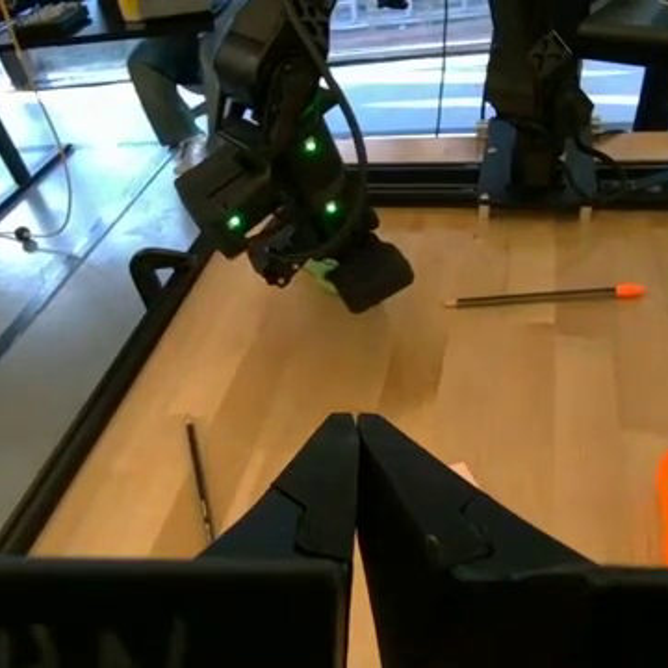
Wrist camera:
**Question:** Forward gap along the approach axis between gripper tips and the pencil at pixel (190, 427)? No need to be exact.
**Answer:** Approximately 377 millimetres.

**Question:** How big is the sideways gap from the hand to the pencil at pixel (190, 427), and which way? No need to be exact.
**Answer:** Just about 109 millimetres to the left.

